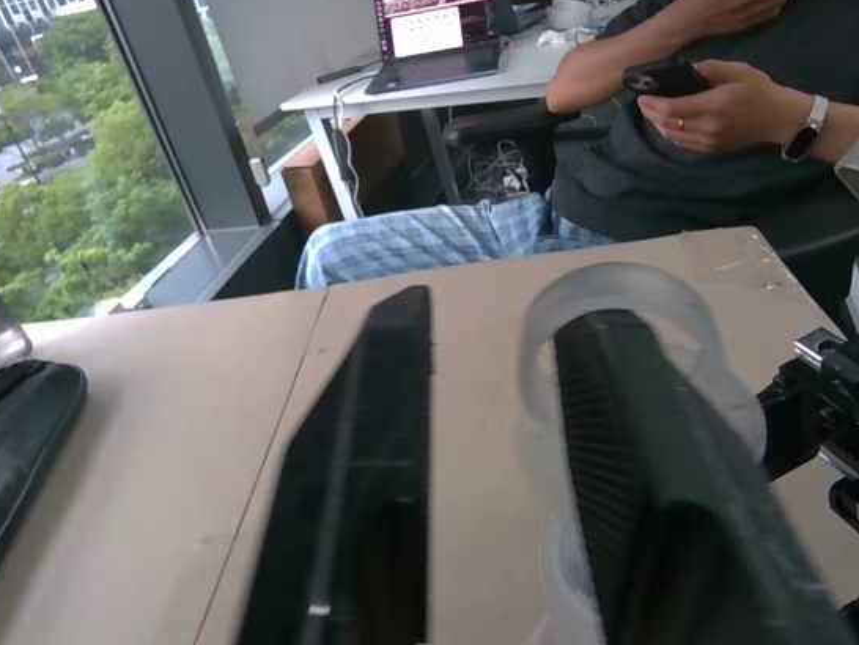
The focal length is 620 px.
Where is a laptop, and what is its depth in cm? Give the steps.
Location: (438, 32)
Endpoints: (379, 38), (494, 20)
Apparent span = √((494 − 379)² + (38 − 20)²) = 116 px
Real span ≈ 29.9 cm
Depth = focal length × real span ÷ apparent span = 620 × 29.9 ÷ 116 = 159.8 cm
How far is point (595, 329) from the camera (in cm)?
8.5
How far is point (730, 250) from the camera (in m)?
0.524
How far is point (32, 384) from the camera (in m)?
0.504
